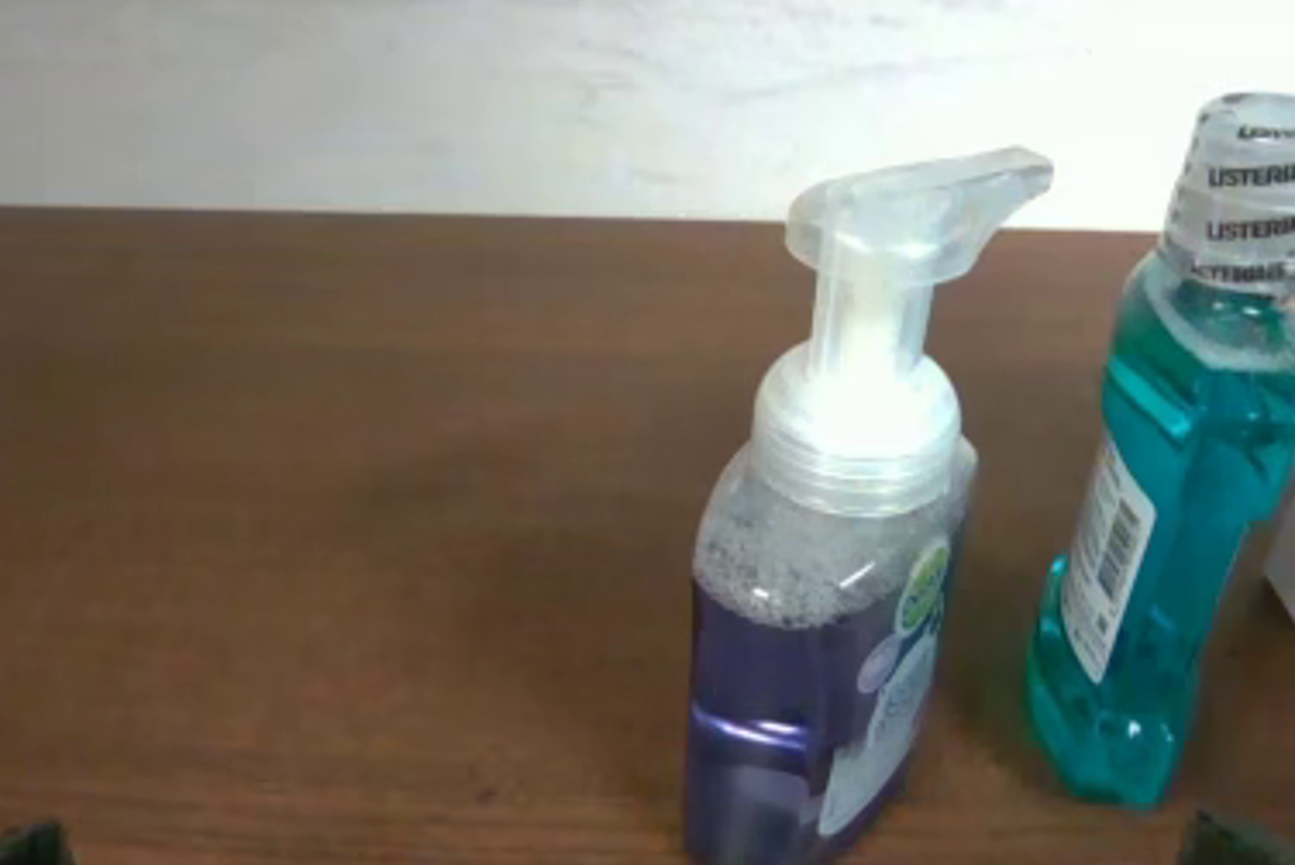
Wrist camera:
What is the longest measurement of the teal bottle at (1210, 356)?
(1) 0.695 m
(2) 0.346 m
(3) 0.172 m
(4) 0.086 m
(3) 0.172 m

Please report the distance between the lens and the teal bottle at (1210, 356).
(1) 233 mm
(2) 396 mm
(1) 233 mm

